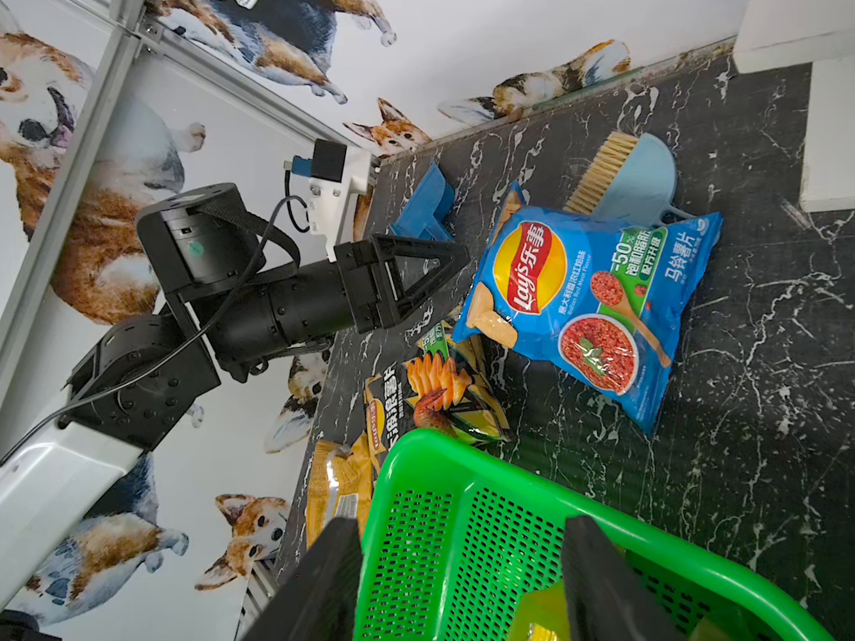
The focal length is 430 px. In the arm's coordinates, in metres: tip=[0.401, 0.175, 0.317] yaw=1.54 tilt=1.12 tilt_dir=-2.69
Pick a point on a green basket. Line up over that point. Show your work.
Green basket: pixel (697, 554)
Where the gripper would land: (774, 528)
Offset right in the image ≈ -0.021 m
Offset up in the image ≈ -0.012 m
Image right, in the arm's axes = (cos(yaw), sin(yaw)) = (cos(1.54), sin(1.54)) = (0.031, 1.000)
Image up, in the arm's axes = (-sin(yaw), cos(yaw)) = (-1.000, 0.031)
Move = offset right · image right + offset up · image up = -0.021 · (0.031, 1.000) + (-0.012) · (-1.000, 0.031) = (0.011, -0.021) m
Goal = tip + move = (0.401, 0.175) + (0.011, -0.021) = (0.412, 0.154) m
Length of the move = √(0.011² + (-0.021)²) = 0.024 m
Lined up already (within 0.02 m)? 0.024 ≥ 0.02, so no
